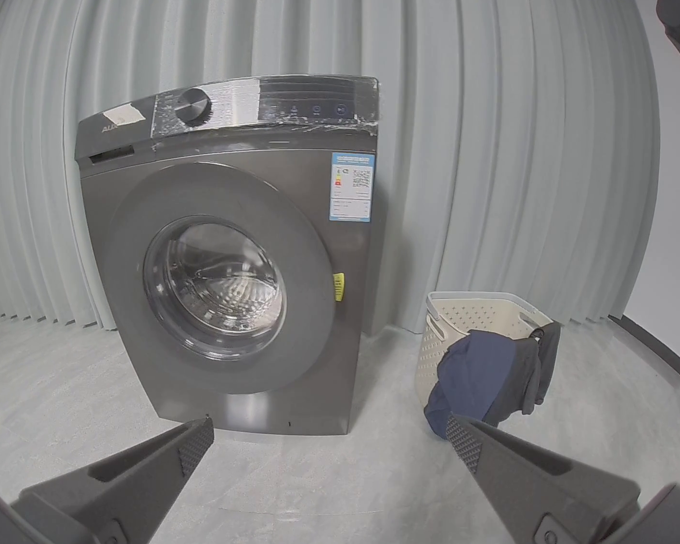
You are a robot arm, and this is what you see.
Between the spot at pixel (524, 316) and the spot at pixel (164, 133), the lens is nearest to the spot at pixel (164, 133).
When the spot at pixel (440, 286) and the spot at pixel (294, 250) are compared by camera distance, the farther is the spot at pixel (440, 286).
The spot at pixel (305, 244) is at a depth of 38.8 centimetres.
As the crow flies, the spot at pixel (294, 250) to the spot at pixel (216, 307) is 29.2 centimetres.
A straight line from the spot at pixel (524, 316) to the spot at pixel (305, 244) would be 80.4 centimetres long.
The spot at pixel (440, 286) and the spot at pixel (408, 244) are 26.9 centimetres apart.
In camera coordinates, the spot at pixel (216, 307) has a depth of 54.9 centimetres.
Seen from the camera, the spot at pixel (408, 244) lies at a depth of 107.2 centimetres.
